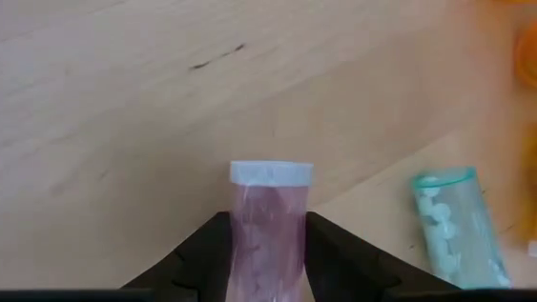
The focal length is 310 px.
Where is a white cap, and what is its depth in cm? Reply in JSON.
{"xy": [271, 171], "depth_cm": 9.8}
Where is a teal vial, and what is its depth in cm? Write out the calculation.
Location: (450, 233)
Edge pixels: (426, 242), (491, 222)
Size in the image = sqrt((491 - 426)**2 + (242 - 222)**2) = 68 px
True size ~ 3.0 cm
Depth = focal length * true size / size in the image = 310 * 3.0 / 68 = 13.7 cm
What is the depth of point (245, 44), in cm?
10.8
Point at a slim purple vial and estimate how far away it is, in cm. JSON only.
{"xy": [267, 262], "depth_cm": 9.9}
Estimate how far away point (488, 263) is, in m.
0.13
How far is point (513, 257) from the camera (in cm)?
15.2
